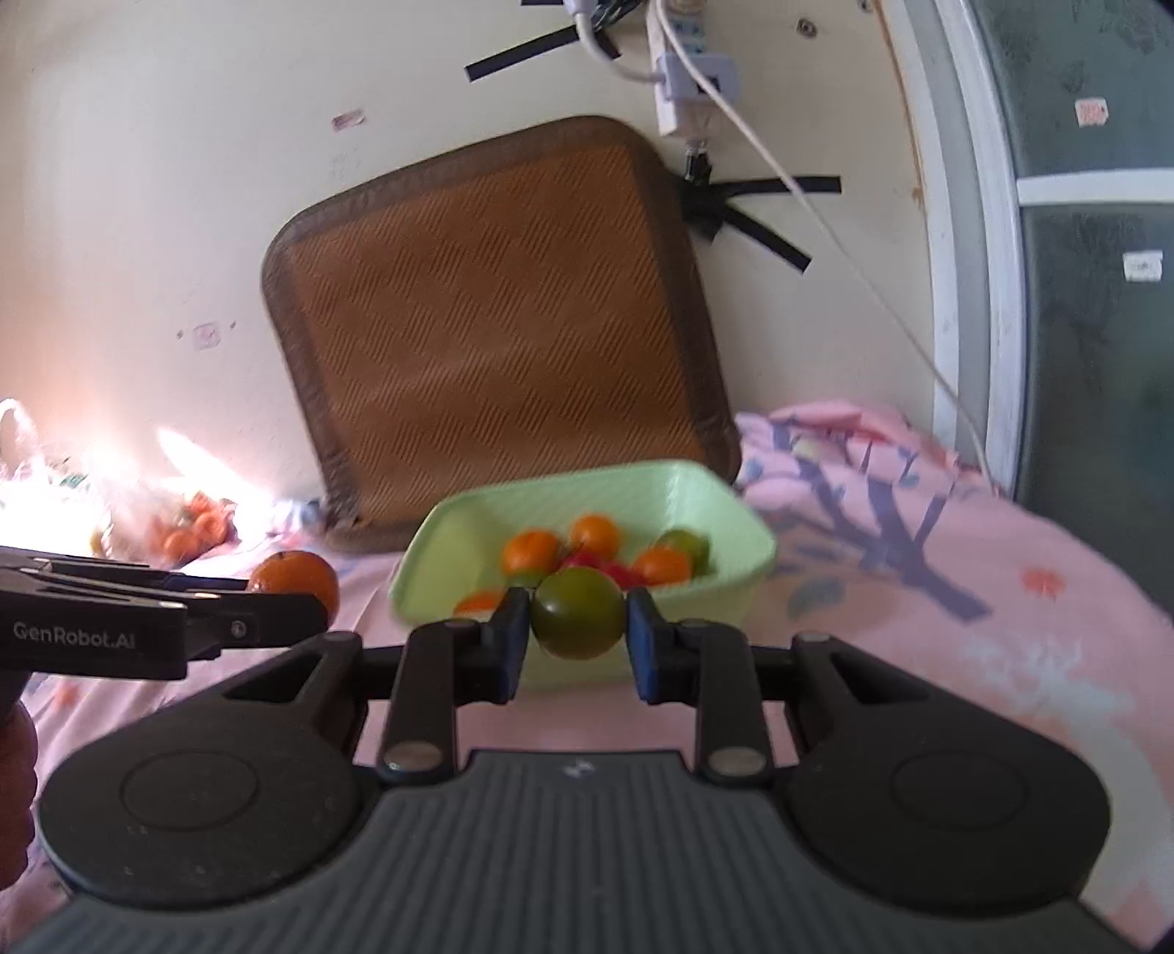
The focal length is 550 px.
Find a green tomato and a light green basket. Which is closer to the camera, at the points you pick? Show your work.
Green tomato: pixel (577, 610), depth ≈ 13.2 cm
Light green basket: pixel (450, 558), depth ≈ 31.9 cm
Depths: 13.2 < 31.9
Closer: green tomato
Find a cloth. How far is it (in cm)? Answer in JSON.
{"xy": [902, 558], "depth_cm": 28.6}
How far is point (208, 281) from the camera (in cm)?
45.2
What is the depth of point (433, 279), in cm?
44.7
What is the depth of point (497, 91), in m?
0.406
